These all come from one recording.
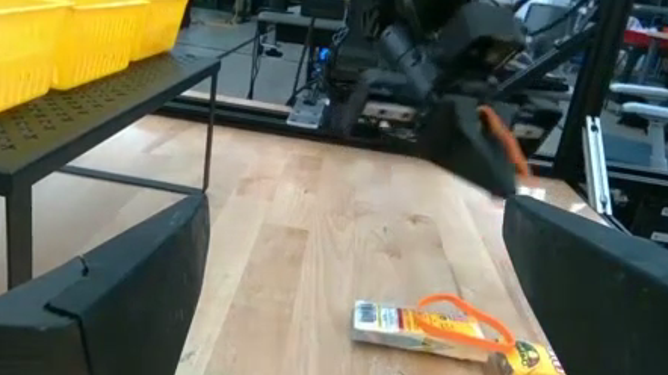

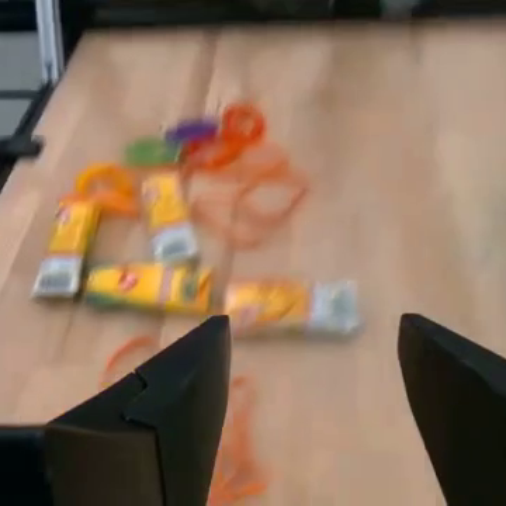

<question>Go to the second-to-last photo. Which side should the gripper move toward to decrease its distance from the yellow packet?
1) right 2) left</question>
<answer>1</answer>
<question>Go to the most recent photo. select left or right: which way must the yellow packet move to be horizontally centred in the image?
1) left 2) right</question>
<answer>2</answer>
